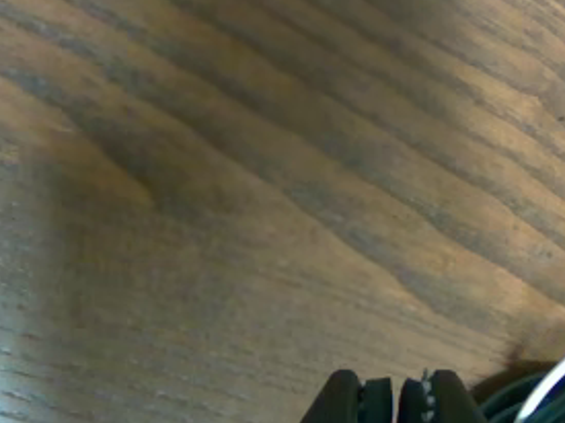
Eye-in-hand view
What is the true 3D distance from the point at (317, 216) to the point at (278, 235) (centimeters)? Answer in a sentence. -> distance from the point at (317, 216) to the point at (278, 235) is roughly 1.1 centimeters
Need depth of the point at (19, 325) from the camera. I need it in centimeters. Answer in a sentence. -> The camera is separated from the point at (19, 325) by 15.5 centimeters.
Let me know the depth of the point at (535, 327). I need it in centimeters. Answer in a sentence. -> Relative to the camera, the point at (535, 327) sits at a depth of 18.9 centimeters.
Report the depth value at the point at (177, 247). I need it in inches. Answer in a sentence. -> The z-distance from the camera to the point at (177, 247) is 6.4 inches.
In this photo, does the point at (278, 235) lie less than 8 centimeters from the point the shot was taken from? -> No.
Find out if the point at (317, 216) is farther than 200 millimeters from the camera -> No.
